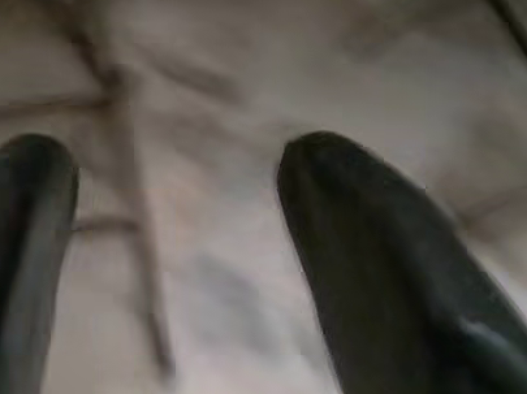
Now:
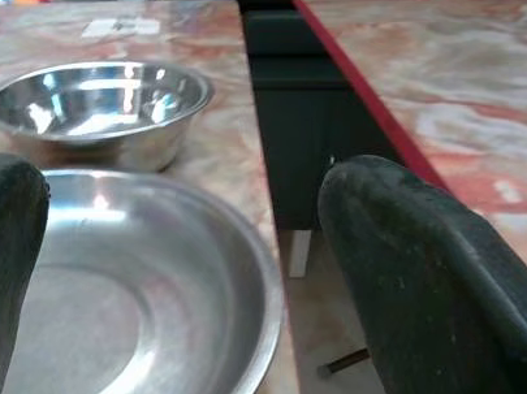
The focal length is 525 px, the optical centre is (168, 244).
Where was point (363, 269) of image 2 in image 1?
on the gripper
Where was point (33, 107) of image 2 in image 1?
out of view
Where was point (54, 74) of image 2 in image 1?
out of view
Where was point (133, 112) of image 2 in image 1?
out of view
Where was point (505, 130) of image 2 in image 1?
out of view
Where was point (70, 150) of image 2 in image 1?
out of view
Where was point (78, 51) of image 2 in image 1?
out of view
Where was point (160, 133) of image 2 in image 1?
out of view
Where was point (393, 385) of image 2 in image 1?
on the gripper
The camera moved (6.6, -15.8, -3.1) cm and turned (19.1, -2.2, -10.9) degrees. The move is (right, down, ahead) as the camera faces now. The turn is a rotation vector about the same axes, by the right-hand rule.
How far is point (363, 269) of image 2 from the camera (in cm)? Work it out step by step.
Match in image 1: it moves with the camera, so can't triangulate
Depth ≈ 8.6 cm
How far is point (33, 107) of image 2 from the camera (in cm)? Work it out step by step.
Match in image 1: out of view, so can't triangulate
Depth ≈ 35.9 cm
